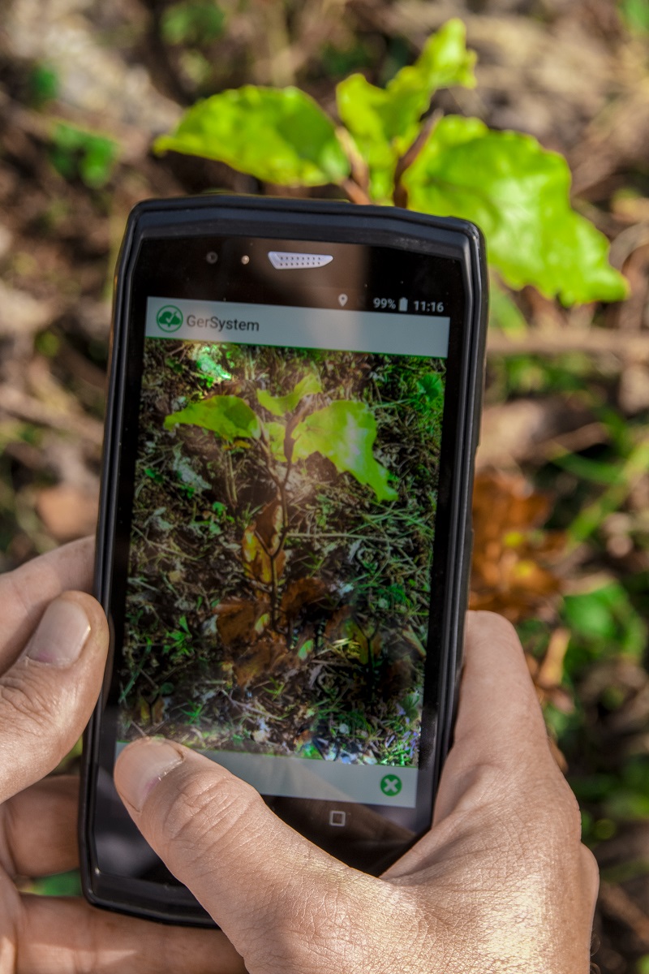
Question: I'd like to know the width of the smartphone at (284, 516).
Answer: 78 mm

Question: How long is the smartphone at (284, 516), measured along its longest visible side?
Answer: 152 mm

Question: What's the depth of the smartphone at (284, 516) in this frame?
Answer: 235 mm

